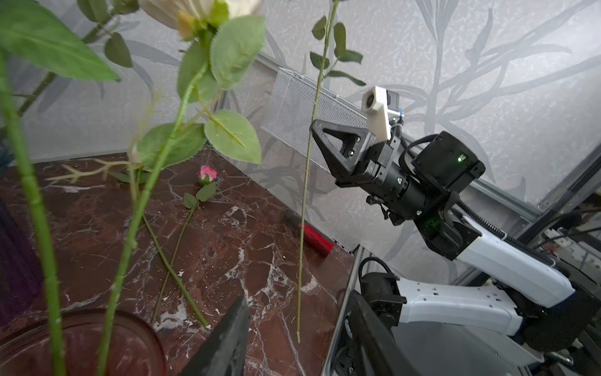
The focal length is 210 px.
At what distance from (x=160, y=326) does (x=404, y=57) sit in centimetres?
77.8

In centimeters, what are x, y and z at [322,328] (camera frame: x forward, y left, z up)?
(45.1, -4.9, -28.2)

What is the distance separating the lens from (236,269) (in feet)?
1.54

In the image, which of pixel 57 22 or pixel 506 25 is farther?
pixel 506 25

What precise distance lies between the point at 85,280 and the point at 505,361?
1037mm

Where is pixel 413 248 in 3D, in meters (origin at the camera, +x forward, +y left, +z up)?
(0.695, -0.376, -0.190)

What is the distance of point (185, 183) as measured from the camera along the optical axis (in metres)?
0.62

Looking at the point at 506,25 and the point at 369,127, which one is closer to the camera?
the point at 369,127

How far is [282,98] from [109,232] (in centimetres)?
54.2

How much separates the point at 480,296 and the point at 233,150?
0.47 m

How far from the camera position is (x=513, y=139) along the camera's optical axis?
52.7 centimetres

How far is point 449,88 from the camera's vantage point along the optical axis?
55.3 centimetres

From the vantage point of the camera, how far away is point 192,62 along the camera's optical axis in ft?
0.53

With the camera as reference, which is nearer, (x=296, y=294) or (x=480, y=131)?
(x=296, y=294)

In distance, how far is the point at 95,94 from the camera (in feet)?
1.70

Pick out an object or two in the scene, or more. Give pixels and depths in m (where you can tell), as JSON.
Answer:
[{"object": "pink bud", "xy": [207, 172], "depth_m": 0.622}, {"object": "clear glass vase", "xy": [81, 319]}]

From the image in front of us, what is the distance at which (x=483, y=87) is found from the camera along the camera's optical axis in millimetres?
526

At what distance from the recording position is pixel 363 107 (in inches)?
12.93
